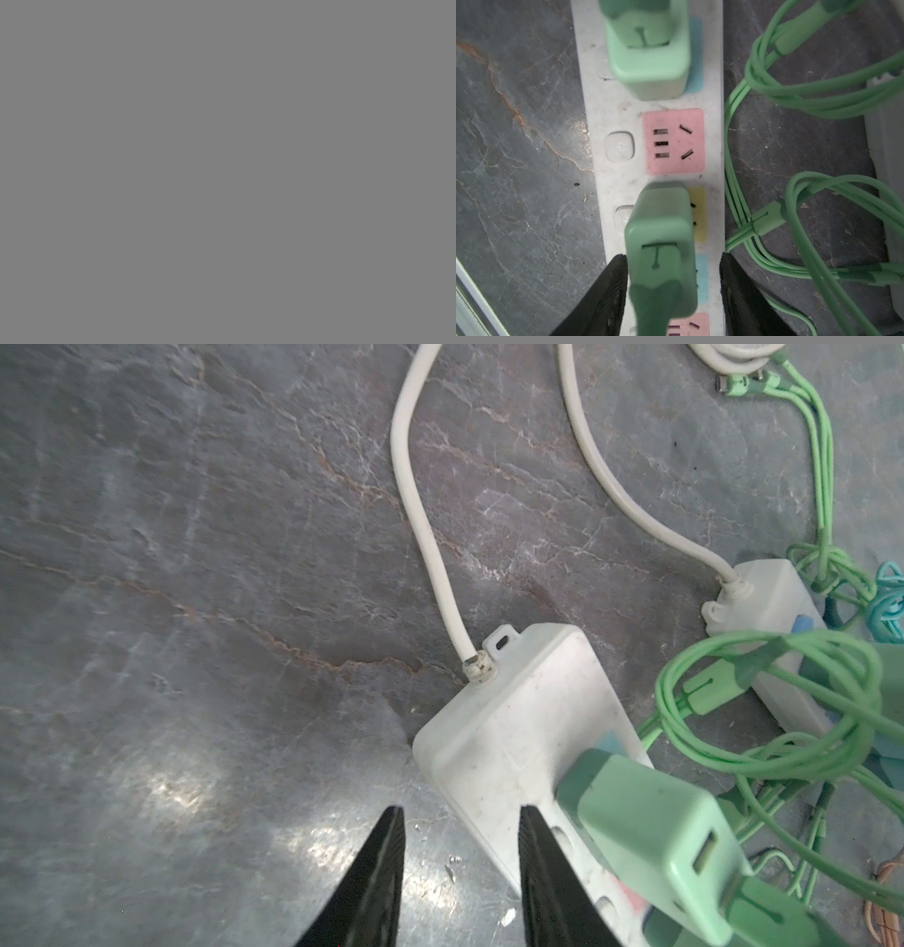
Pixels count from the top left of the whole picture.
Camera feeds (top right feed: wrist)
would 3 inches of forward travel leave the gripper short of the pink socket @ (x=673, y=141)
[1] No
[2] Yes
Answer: 1
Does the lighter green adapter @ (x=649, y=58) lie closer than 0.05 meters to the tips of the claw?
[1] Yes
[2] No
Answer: 2
